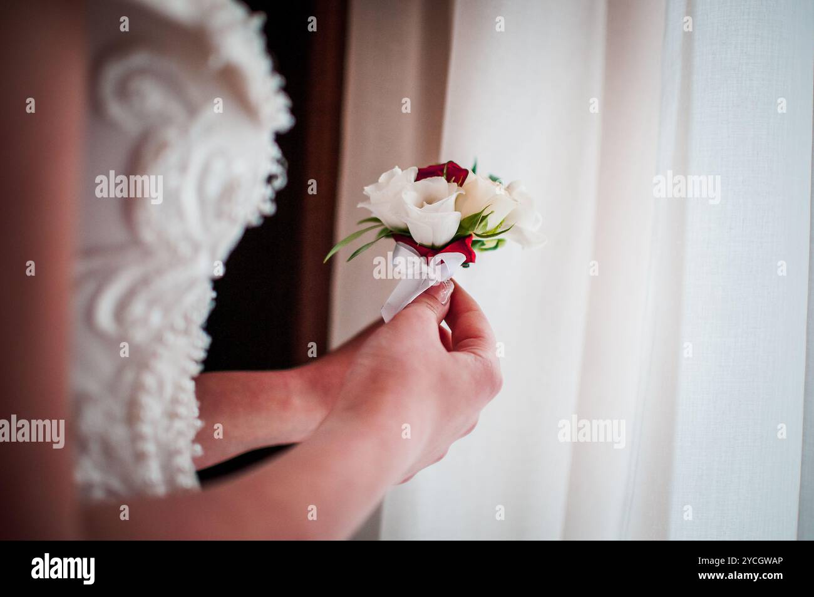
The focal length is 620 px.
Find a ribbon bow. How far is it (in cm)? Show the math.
Location: (418, 274)
Edge pixels: (382, 307), (454, 251)
Size in pixels = sqrt((454 - 382)^2 + (307 - 251)^2) = 91 px
True size ≈ 5.0 cm
Depth = focal length * true size / size in pixels = 620 * 5.0 / 91 = 34.1 cm
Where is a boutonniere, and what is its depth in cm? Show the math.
Location: (442, 223)
Edge pixels: (325, 257), (533, 202)
Size in pixels = sqrt((533 - 325)^2 + (257 - 202)^2) = 215 px
True size ≈ 11.5 cm
Depth = focal length * true size / size in pixels = 620 * 11.5 / 215 = 33.2 cm
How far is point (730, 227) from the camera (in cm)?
36.0
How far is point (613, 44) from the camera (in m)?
0.377
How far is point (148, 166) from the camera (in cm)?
25.2
